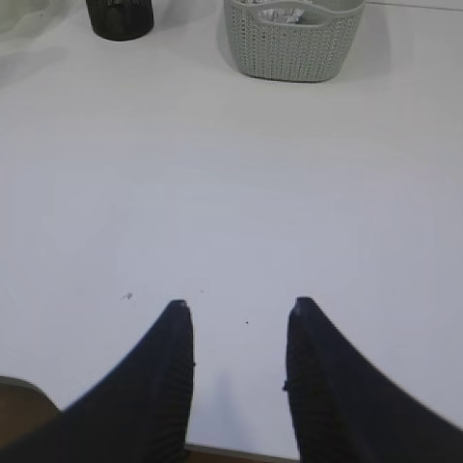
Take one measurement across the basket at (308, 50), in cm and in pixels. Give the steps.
Physical size ~ 13.3 cm
Opposite edges: (229, 40), (352, 40)
Size in pixels = 352 - 229 = 123 px
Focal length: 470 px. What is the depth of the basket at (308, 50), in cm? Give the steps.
Depth = focal length * physical size / size in pixels = 470 * 13.3 / 123 = 50.8 cm
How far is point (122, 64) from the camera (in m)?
0.56
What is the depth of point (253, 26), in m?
0.49
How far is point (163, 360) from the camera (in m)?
0.09
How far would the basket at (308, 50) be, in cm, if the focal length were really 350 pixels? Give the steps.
Depth = focal length * physical size / size in pixels = 350 * 13.3 / 123 = 37.8 cm
